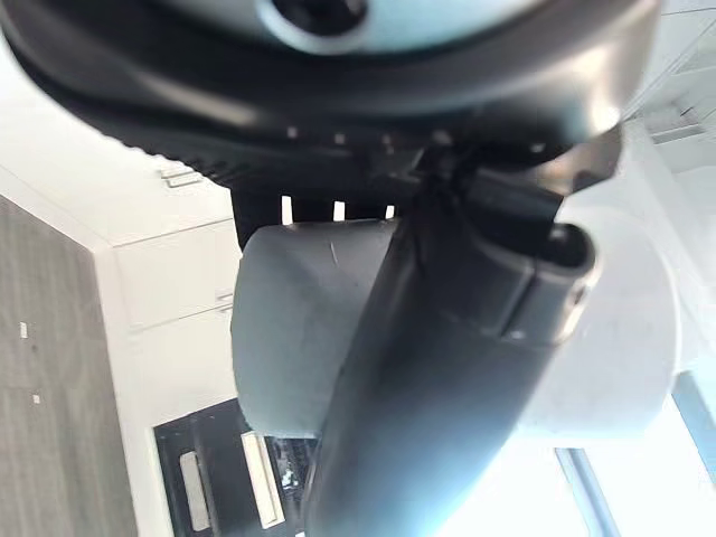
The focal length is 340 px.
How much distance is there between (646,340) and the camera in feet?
0.333

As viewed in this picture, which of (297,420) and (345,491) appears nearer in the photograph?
(345,491)

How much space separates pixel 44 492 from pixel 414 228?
1.483 m

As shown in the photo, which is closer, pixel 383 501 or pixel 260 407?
pixel 383 501

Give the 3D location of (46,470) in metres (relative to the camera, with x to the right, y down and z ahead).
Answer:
(-0.995, 0.572, 1.019)

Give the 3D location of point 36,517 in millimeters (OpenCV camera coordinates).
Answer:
(-947, 660, 928)

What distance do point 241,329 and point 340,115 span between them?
0.276 ft

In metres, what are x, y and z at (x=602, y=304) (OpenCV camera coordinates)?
(0.067, 0.007, 0.100)

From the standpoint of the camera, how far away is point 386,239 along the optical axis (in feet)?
0.363

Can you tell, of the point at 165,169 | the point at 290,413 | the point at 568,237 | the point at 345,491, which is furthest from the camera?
the point at 165,169

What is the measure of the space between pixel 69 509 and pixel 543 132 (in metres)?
1.576

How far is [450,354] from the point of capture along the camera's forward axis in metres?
0.066

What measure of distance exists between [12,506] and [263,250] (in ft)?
4.384

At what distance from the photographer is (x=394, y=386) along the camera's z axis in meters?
0.071

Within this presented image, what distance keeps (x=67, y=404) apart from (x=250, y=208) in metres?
1.558

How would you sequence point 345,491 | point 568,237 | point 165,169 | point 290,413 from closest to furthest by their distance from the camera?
1. point 568,237
2. point 345,491
3. point 290,413
4. point 165,169

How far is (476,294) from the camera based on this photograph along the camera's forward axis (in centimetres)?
6.0

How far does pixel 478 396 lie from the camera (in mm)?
70

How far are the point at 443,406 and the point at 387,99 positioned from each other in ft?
0.191

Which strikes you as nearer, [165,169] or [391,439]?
[391,439]

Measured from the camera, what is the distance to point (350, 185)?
7.1cm

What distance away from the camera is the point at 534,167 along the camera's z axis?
0.060 metres

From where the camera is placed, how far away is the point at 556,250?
61 mm
